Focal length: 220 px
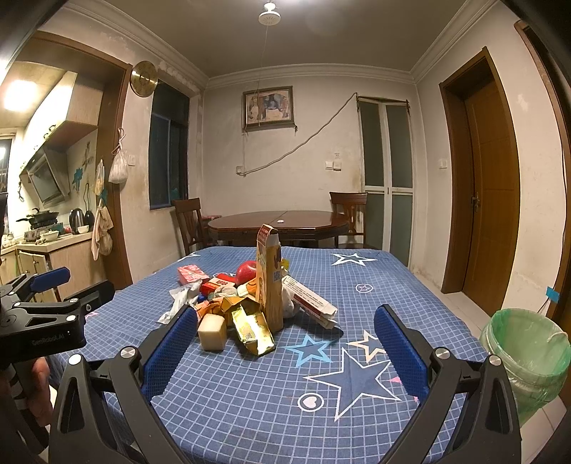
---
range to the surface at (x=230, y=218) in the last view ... 1.84 metres
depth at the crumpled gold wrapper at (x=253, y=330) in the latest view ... 0.27 metres
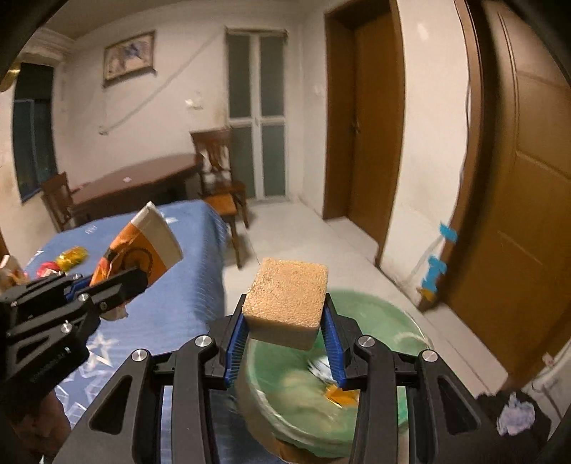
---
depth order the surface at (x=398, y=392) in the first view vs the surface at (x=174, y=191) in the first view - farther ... The surface at (x=174, y=191) in the first view
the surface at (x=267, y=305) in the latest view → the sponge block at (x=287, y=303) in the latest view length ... 0.01 metres
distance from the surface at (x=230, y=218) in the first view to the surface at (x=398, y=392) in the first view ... 1.80 metres
